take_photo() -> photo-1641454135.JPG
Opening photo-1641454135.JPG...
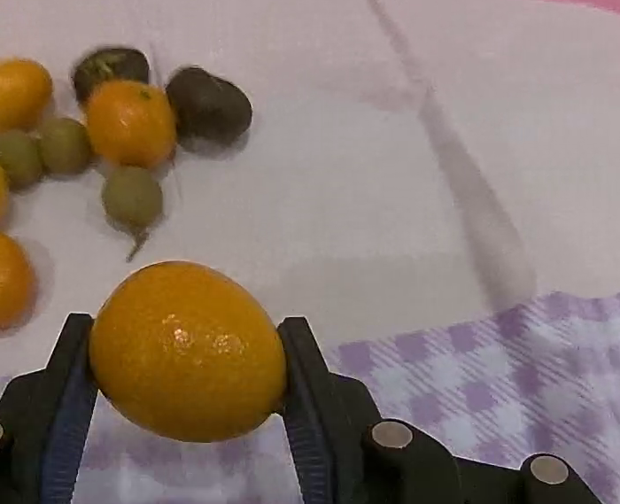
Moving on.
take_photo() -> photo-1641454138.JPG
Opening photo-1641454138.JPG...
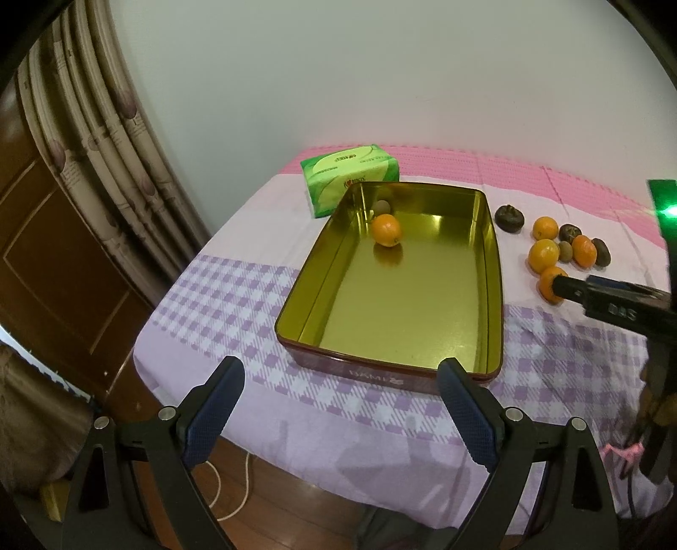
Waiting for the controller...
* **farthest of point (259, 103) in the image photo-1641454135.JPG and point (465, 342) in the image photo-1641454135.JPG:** Point (259, 103) in the image photo-1641454135.JPG.
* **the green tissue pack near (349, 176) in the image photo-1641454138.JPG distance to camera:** 335 millimetres.
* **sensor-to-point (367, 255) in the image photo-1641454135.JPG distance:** 241 millimetres.
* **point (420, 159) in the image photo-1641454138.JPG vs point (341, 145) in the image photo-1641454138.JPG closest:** Point (420, 159) in the image photo-1641454138.JPG.
